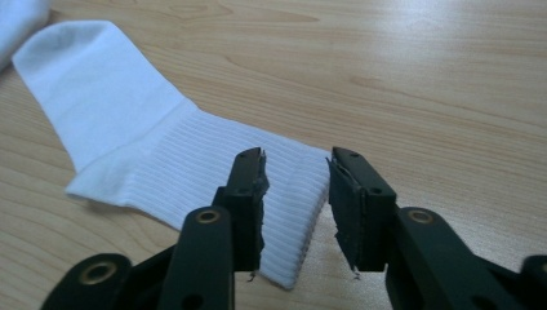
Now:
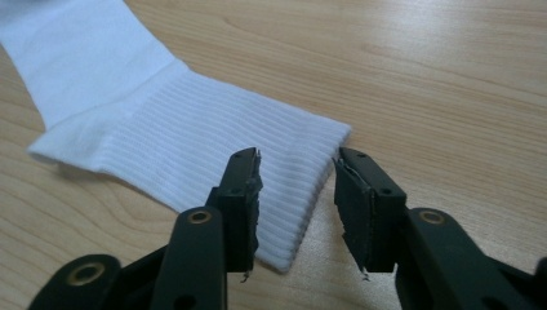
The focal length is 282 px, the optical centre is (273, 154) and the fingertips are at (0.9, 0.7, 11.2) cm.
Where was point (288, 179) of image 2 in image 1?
[289, 207]
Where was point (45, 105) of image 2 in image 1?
[73, 147]
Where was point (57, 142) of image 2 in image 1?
[88, 183]
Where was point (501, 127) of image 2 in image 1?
[475, 149]
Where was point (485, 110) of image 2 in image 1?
[461, 134]
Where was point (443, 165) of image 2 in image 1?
[424, 187]
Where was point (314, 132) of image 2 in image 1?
[310, 163]
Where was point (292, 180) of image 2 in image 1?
[293, 208]
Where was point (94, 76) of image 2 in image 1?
[114, 118]
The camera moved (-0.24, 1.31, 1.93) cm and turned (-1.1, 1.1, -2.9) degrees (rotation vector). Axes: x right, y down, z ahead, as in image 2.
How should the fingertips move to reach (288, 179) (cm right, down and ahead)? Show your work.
In image 1: (289, 207)
Lens distortion: small
Without the rotation = (289, 207) rotated by (1.1, -1.1, 2.9) degrees = (281, 202)
Disparity in y = 202 - 179 = 23 px
Pixels from centre = 202 - 154 = 48 px
Depth = (focal length * move down - pixels from centre * move ahead) / disparity = (282 * 1.31 - 48 * 1.93) / 23 = (369.42 - 92.64) / 23 = 276.78 / 23 = 12.0 cm
Right of the camera = (x - centre x) * depth / focal length = (288 - 273) * 12.0 / 282 = 0.6 cm
Down from the camera = (y - centre y) * depth / focal length = (179 - 154) * 12.0 / 282 = 1.1 cm
Offset = (right, down, depth) - fingertips = (0.6, 1.1, 12.0) - (0.9, 0.7, 11.2) = (-0.3, 0.4, 0.8) cm
Between the fingers? maybe
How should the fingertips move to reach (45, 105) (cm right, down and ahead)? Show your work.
In image 1: (73, 147)
Lens distortion: small
Without the rotation = (73, 147) rotated by (1.1, -1.1, 2.9) degrees = (65, 131)
Disparity in y = 131 - 105 = 26 px
Pixels from centre = 131 - 154 = -23 px
Depth = (focal length * move down - pixels from centre * move ahead) / disparity = (282 * 1.31 - (-23) * 1.93) / 26 = (369.42 - (-44.39)) / 26 = 413.81 / 26 = 15.9 cm
Right of the camera = (x - centre x) * depth / focal length = (45 - 273) * 15.9 / 282 = -12.9 cm
Down from the camera = (y - centre y) * depth / focal length = (105 - 154) * 15.9 / 282 = -2.8 cm
Offset = (right, down, depth) - fingertips = (-12.9, -2.8, 15.9) - (0.9, 0.7, 11.2) = (-13.8, -3.5, 4.7) cm
Between the fingers? no
